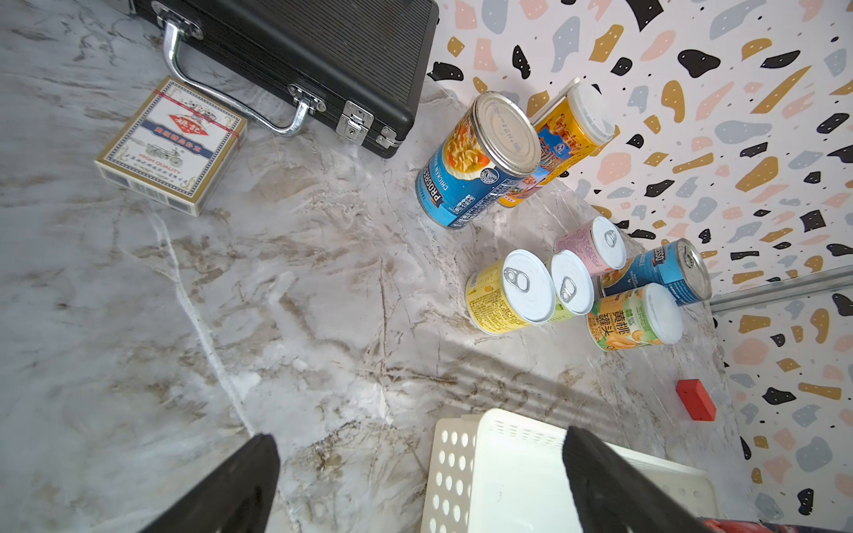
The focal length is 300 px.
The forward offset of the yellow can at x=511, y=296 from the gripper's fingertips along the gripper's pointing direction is 189 millimeters.
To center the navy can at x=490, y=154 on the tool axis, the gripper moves 61 millimeters to the right and 59 millimeters up.
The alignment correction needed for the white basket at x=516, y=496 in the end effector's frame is 94 millimeters to the right and 226 millimeters down.
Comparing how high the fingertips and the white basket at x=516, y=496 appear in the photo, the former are higher.
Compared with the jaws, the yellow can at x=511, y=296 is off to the right.
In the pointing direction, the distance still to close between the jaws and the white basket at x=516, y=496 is 109 millimeters.
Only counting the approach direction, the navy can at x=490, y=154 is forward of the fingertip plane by 217 millimeters.
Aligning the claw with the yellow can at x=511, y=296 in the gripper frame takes 87 millimeters to the right and 60 millimeters down.
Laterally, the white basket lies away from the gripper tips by 94 millimeters to the right.
